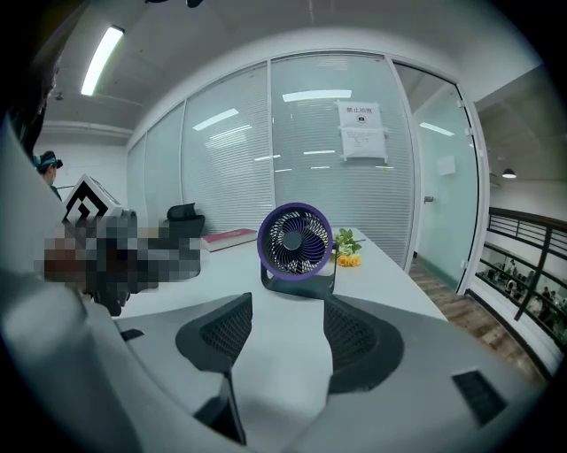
Give the depth of the fan at (295, 244) relative to the camera. (in mm) Somewhere near 252 mm.
Who is nearer to the camera, the surface at (202, 287) or the surface at (182, 166)? The surface at (202, 287) is the nearer one.
Estimate the distance that separates the fan at (295, 244) and the surface at (202, 287). (in mm) I'd say 279 mm.
Which of the surface at (219, 193) and the surface at (352, 151) is at the greater distance from the camera? The surface at (219, 193) is further away.
